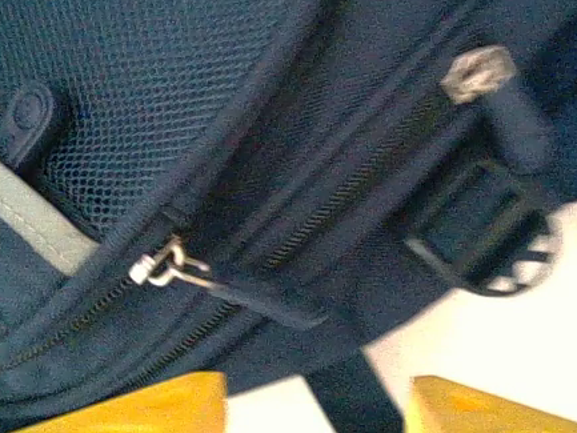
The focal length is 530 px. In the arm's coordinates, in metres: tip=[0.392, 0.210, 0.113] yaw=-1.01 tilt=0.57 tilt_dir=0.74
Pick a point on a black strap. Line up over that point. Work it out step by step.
Black strap: pixel (360, 425)
Where the gripper would land: (339, 346)
Gap right in the picture: about 0.005 m
Gap up in the picture: about -0.034 m
Picture right, in the arm's axes = (cos(yaw), sin(yaw)) = (cos(-1.01), sin(-1.01)) = (0.532, -0.847)
Picture up, in the arm's axes = (-sin(yaw), cos(yaw)) = (0.847, 0.532)
Move = gap right * picture right + gap up * picture up = 0.005 * (0.532, -0.847) + (-0.034) * (0.847, 0.532) = (-0.026, -0.022) m
Target = tip + move = (0.392, 0.210) + (-0.026, -0.022) = (0.366, 0.188) m
Length of the move = sqrt((-0.026)^2 + (-0.022)^2) = 0.034 m
Lined up already (within 0.02 m)? 0.034 >= 0.02, so no
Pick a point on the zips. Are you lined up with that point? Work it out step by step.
Zips: pixel (160, 265)
Where the gripper would land: (339, 346)
Gap right in the picture: about -0.037 m
Gap up in the picture: about 0.023 m
Picture right, in the arm's axes = (cos(yaw), sin(yaw)) = (cos(-1.01), sin(-1.01)) = (0.532, -0.847)
Picture up, in the arm's axes = (-sin(yaw), cos(yaw)) = (0.847, 0.532)
Move = gap right * picture right + gap up * picture up = -0.037 * (0.532, -0.847) + 0.023 * (0.847, 0.532) = (0.000, 0.044) m
Target = tip + move = (0.392, 0.210) + (0.000, 0.044) = (0.392, 0.254) m
Length of the move = sqrt(0.000^2 + 0.044^2) = 0.044 m
Lined up (within 0.02 m)? 0.044 >= 0.02, so no
